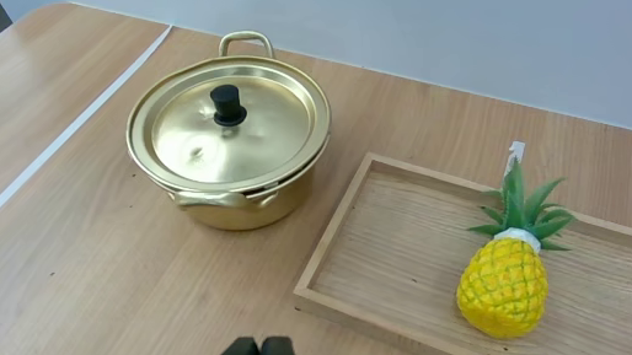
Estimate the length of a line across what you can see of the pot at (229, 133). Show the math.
True span ~ 16.6 cm
Edge pixels: (177, 73), (301, 201)
Span in pixels = sqrt((301 - 177)**2 + (201 - 73)**2) = 178 px
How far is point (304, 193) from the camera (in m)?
0.426
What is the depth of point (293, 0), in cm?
52.1
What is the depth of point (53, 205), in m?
0.452
